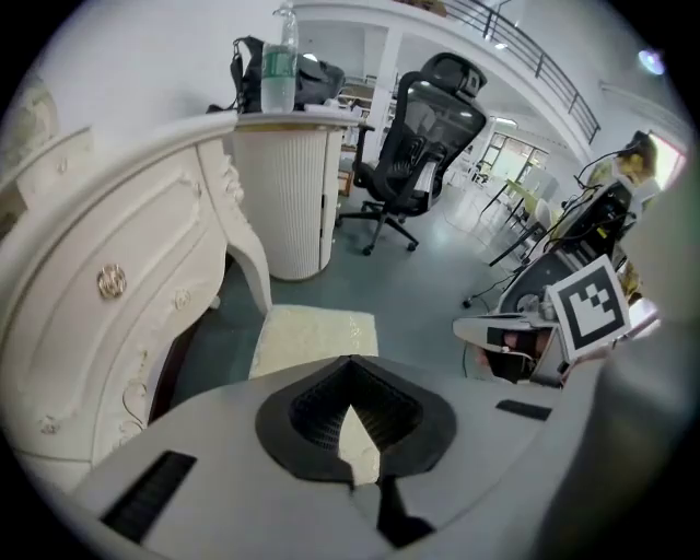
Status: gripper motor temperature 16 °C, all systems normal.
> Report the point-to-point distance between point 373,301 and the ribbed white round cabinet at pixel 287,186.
~68.6 centimeters
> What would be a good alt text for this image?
Fisheye view from a gripper of a room with white carved furniture and a black office chair.
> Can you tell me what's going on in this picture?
A wide fisheye view past a gripper shows a bright indoor space with ornate white furniture, a ribbed round cabinet, an office chair and some equipment on the right.
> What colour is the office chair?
The office chair is black.
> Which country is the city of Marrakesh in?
Marrakesh is in Morocco.
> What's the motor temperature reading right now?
16 °C
